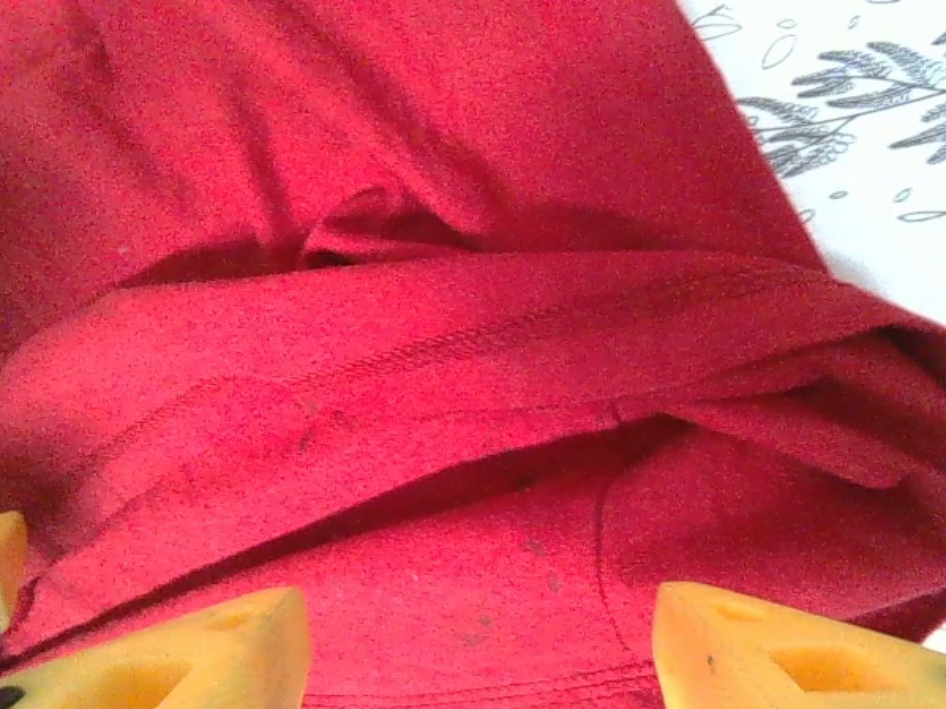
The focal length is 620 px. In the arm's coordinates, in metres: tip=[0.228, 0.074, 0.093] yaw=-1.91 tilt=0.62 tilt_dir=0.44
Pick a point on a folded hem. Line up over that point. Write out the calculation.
Folded hem: at (439, 356)
Going straight down, the gripper lands at: (593, 520)
Error right in the image ≈ -0.037 m
Error up in the image ≈ 0.041 m
Image right, in the arm's axes = (cos(yaw), sin(yaw)) = (cos(-1.91), sin(-1.91)) = (-0.333, -0.943)
Image up, in the arm's axes = (-sin(yaw), cos(yaw)) = (0.943, -0.333)
Move = error right × image right + error up × image up = -0.037 × (-0.333, -0.943) + 0.041 × (0.943, -0.333) = (0.051, 0.021) m
New position = tip + move = (0.228, 0.074) + (0.051, 0.021) = (0.279, 0.095) m
Length of the move = √(0.051² + 0.021²) = 0.055 m
Lined up to begin with (within 0.02 m)? 0.055 ≥ 0.02, so no
